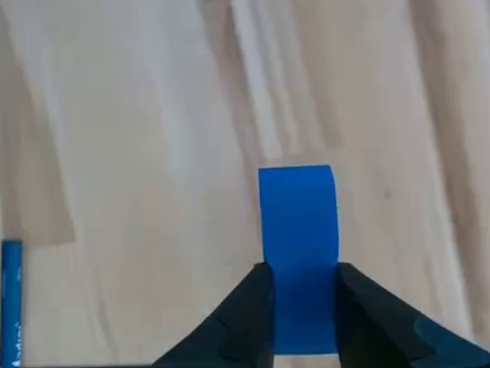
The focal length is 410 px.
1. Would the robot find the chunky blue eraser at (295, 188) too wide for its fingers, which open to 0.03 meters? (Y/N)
N.
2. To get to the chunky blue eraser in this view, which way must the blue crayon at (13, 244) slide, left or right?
right
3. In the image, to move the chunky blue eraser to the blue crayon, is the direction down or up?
down
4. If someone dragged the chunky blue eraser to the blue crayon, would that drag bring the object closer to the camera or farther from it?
farther
